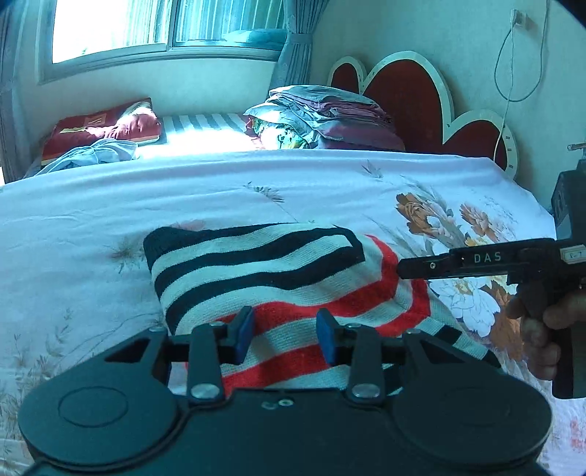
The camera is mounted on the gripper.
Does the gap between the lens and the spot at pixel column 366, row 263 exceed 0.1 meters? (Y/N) Y.
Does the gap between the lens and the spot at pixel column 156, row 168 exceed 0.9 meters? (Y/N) N.
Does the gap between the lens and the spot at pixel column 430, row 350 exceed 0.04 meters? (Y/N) Y.
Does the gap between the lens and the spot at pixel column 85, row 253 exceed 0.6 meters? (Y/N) N.
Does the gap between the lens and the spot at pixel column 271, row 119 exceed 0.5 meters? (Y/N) Y.
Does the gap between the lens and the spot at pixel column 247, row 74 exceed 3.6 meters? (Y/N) N.
